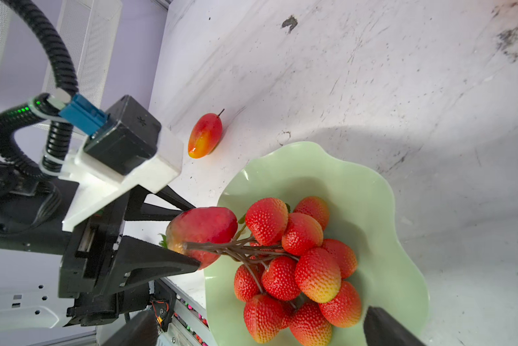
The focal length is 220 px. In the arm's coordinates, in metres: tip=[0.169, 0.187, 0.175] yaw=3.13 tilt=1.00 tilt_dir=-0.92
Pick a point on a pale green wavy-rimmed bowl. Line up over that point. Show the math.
Pale green wavy-rimmed bowl: pixel (374, 213)
Going straight down, the gripper lands at: (370, 285)
Gap right in the picture ≈ 0.020 m
Gap up in the picture ≈ 0.053 m
Picture right, in the arm's axes = (cos(yaw), sin(yaw)) = (cos(3.13), sin(3.13)) = (-1.000, 0.012)
Picture up, in the arm's axes = (-sin(yaw), cos(yaw)) = (-0.012, -1.000)
Move = gap right × picture right + gap up × picture up = 0.020 × (-1.000, 0.012) + 0.053 × (-0.012, -1.000) = (-0.021, -0.053) m
Goal = tip + move = (0.169, 0.187) + (-0.021, -0.053) = (0.148, 0.134) m
Distance to move = √((-0.021)² + (-0.053)²) = 0.057 m
Lined up before the move (within 0.02 m)? 0.057 ≥ 0.02, so no
